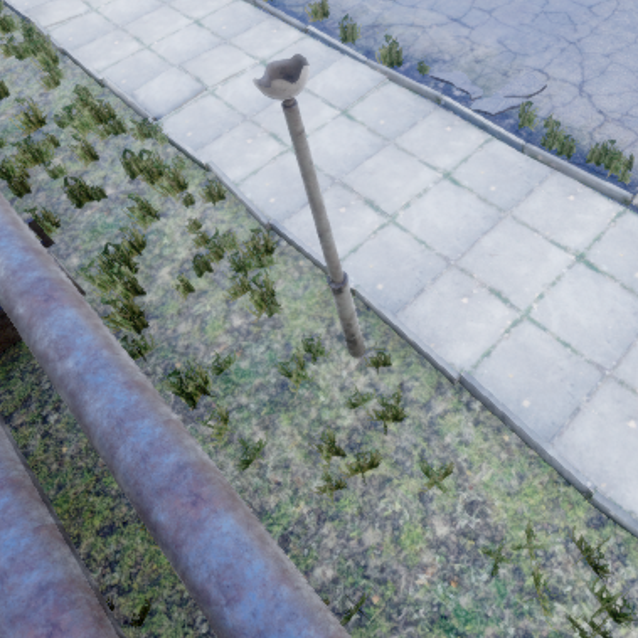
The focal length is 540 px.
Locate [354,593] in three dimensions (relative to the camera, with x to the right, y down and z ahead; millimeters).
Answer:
(323, 2183, 4576)

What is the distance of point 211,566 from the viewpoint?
3.66 m

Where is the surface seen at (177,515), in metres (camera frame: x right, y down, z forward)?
(-0.90, 1.27, 3.87)

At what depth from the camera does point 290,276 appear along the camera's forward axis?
6314 mm

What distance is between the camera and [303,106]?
7.88m

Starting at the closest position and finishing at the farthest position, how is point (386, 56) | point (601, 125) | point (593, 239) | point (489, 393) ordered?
1. point (489, 393)
2. point (593, 239)
3. point (601, 125)
4. point (386, 56)

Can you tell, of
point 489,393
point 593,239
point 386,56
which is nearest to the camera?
point 489,393

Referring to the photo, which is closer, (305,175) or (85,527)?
(305,175)

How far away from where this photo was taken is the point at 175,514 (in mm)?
3875

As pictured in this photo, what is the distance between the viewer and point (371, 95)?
7770 mm

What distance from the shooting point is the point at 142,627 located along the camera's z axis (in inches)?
189

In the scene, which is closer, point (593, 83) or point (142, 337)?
point (142, 337)

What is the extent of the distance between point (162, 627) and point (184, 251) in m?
3.88

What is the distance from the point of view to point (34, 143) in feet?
25.8

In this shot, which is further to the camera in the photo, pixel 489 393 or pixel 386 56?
pixel 386 56

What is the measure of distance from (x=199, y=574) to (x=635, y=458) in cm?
366

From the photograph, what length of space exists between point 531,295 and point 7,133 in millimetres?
8088

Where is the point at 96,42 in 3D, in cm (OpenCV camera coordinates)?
(-389, -495, 976)

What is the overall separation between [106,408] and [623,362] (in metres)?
4.61

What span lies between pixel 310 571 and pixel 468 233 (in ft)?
12.7

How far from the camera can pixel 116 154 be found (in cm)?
802

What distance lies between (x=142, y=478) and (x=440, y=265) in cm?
366

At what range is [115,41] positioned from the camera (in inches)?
382
